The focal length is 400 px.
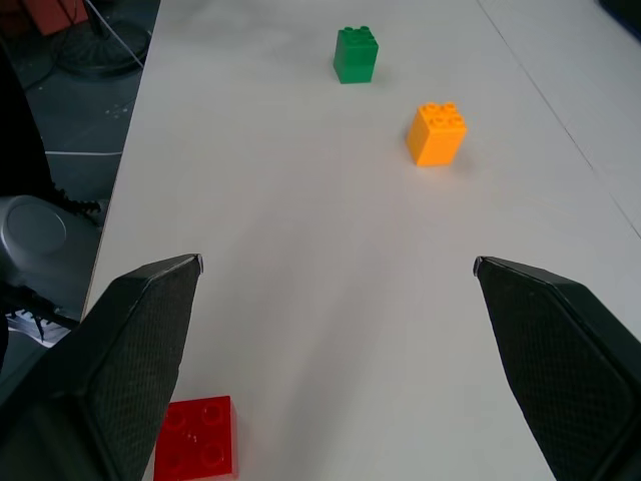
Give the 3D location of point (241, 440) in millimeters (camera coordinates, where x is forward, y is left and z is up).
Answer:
(196, 36, -99)

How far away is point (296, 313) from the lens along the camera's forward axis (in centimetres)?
23.6

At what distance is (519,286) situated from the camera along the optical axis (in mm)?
81

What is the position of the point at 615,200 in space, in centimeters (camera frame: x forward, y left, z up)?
(31.4, -24.0, 3.1)

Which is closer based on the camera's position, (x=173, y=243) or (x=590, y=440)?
(x=590, y=440)

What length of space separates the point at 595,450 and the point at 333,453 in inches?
6.24

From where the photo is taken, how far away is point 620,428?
57mm

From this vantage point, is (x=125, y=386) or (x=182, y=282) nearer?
(x=125, y=386)

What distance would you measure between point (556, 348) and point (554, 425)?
0.045 ft

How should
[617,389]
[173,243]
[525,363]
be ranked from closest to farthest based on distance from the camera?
[617,389] → [525,363] → [173,243]

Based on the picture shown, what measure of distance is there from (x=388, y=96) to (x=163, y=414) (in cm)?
35.3

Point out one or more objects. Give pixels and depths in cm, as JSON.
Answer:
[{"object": "red cube", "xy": [196, 438], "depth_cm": 16.4}]

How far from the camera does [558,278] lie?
0.254 ft

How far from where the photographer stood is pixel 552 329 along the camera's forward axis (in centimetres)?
7.1

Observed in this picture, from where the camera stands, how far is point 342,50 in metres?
0.369

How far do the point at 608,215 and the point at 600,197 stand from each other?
0.059 ft

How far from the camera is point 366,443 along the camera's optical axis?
200mm

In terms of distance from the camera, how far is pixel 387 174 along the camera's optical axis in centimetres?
30.9
